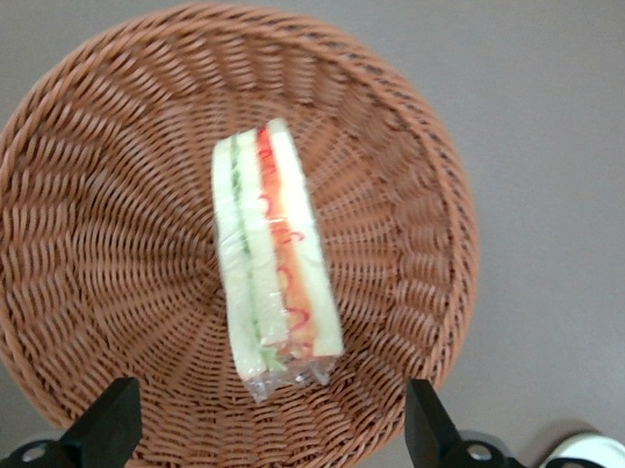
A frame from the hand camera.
Question: how far between the spot at pixel 19,404 and the sandwich seen at 273,264
(in millimetres) No need to be exact. Leave out the unit.
Answer: 248

Question: What's the distance from my viewpoint to the spot at pixel 489,228 in millimetres? No need to be exact. Leave out the unit.
Answer: 322

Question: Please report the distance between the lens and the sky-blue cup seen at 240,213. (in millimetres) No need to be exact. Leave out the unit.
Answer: not in frame

Question: How far does the camera sit from the spot at pixel 589,312 in millimetres? No need to be exact. Leave out the unit.
Answer: 333

